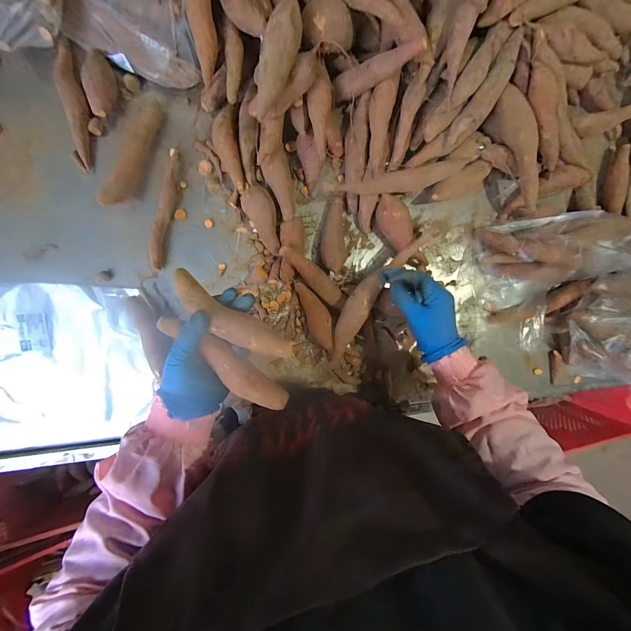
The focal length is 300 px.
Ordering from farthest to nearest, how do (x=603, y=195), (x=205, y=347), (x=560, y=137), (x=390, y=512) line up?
(x=603, y=195) → (x=560, y=137) → (x=205, y=347) → (x=390, y=512)

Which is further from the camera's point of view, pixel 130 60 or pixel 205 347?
pixel 130 60

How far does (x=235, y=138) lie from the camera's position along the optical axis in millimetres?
432

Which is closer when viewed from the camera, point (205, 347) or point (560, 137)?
point (205, 347)

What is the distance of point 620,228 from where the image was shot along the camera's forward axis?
1.579 feet

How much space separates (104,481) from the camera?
0.26 metres

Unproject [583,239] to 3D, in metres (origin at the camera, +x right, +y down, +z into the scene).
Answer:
(0.408, -0.115, 0.451)

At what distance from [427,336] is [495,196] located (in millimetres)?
341

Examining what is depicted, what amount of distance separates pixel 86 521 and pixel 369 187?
1.700 feet

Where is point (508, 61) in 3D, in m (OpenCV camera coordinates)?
(0.273, -0.360, 0.420)

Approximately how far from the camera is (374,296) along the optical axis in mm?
442

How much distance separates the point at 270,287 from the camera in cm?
47.5

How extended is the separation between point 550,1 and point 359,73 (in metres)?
0.27

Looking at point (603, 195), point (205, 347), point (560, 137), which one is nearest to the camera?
point (205, 347)

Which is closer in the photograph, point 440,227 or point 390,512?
point 390,512

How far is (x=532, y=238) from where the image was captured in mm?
480

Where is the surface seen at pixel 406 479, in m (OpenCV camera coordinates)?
(0.063, 0.115, 0.207)

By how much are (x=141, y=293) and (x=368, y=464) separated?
1.329 feet

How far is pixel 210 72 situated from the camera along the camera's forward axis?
39.3 centimetres

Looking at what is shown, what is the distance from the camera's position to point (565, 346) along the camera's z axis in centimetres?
55.4

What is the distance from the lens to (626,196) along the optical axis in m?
0.54

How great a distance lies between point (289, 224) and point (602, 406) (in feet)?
5.54

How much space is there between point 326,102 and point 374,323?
1.086 feet
